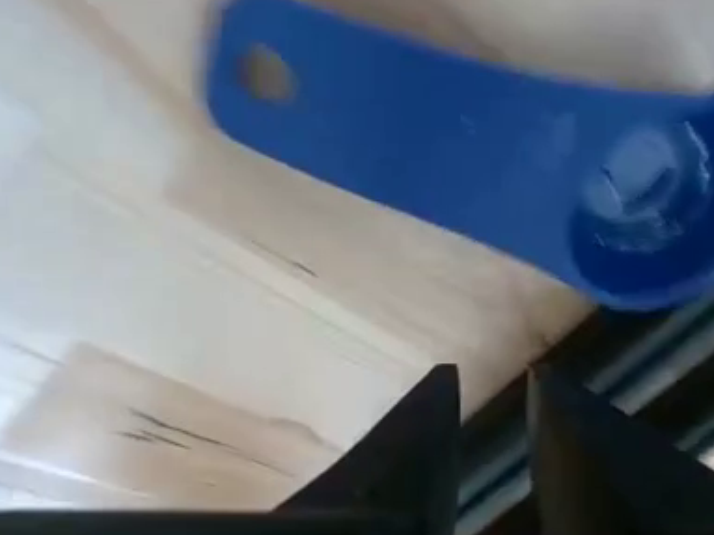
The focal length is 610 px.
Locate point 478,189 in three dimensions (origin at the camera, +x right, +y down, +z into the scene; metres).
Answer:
(0.025, -0.016, 0.123)

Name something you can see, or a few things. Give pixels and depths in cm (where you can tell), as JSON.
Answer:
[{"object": "black frame rail", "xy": [711, 304]}, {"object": "blue measuring cup", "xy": [485, 127], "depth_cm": 11.8}]

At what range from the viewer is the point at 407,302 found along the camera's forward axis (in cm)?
16.4

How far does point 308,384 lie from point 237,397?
0.77 inches

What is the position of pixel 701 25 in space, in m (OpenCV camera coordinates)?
(0.079, -0.056, 0.131)

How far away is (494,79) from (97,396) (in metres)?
0.126

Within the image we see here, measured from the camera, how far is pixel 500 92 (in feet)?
0.379

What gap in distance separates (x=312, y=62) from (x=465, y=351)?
9.6 centimetres

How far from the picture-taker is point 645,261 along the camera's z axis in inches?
5.63

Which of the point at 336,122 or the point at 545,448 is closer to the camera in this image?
the point at 545,448

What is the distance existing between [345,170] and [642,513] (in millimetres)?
86

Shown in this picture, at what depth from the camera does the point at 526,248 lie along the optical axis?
0.422 feet

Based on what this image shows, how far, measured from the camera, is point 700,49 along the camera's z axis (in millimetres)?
135

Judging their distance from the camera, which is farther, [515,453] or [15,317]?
[515,453]

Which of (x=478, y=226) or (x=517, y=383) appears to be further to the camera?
(x=517, y=383)

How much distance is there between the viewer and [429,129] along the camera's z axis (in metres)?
0.119

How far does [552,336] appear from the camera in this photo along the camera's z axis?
0.590 feet

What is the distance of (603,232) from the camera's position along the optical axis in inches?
5.60
